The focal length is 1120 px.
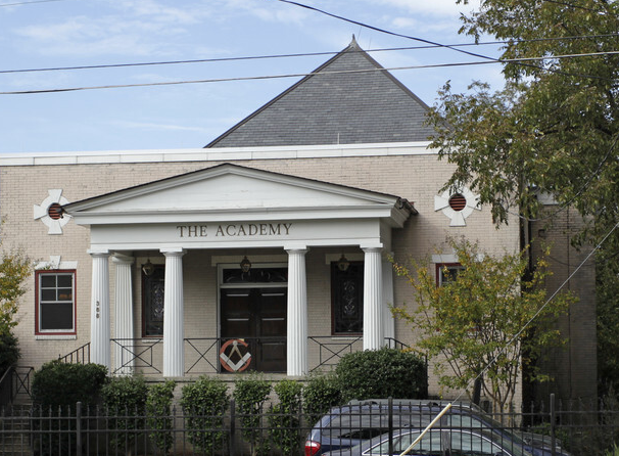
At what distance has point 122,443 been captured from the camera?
2691cm

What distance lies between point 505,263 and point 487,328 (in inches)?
61.6

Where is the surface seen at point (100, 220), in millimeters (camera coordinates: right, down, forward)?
(-5331, -192, 28433)

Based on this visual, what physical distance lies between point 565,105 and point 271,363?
11.5m

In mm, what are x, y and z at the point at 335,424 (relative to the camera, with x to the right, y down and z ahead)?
(431, 3255, 18331)

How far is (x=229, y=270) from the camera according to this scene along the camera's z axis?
3088 cm

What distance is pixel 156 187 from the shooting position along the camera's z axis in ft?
92.5

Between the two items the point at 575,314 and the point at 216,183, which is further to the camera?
the point at 575,314

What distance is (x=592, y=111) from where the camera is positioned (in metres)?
23.4

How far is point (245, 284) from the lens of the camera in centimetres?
3066

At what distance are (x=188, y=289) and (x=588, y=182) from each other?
1218cm

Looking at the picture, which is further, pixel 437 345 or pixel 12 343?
pixel 12 343

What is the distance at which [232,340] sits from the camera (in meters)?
29.5

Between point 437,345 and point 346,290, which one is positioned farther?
point 346,290

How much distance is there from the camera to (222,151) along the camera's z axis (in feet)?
99.2

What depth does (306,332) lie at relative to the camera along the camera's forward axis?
28105mm

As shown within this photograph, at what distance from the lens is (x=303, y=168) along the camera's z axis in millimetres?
30204

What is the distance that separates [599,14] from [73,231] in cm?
1573

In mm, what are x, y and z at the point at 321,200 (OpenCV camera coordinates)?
(288, -663, 27657)

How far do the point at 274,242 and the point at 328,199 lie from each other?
5.82 feet

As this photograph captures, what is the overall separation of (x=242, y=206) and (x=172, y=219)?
1.86 metres
